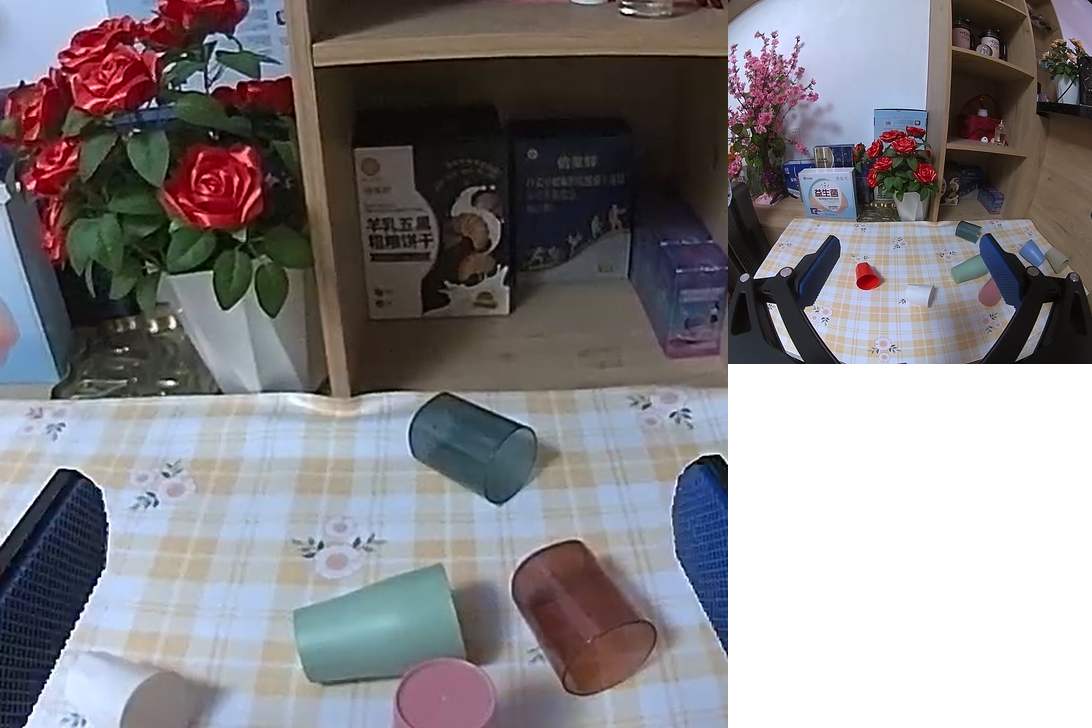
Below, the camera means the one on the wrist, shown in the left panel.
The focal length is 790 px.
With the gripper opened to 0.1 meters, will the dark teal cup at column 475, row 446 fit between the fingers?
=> Yes.
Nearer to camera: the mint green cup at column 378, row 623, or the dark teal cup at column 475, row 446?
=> The mint green cup.
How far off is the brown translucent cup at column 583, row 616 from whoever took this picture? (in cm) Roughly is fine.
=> 44 centimeters.
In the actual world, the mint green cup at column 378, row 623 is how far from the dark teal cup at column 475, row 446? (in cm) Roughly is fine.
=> 19 centimeters.
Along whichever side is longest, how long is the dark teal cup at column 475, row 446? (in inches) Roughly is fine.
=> 4 inches.
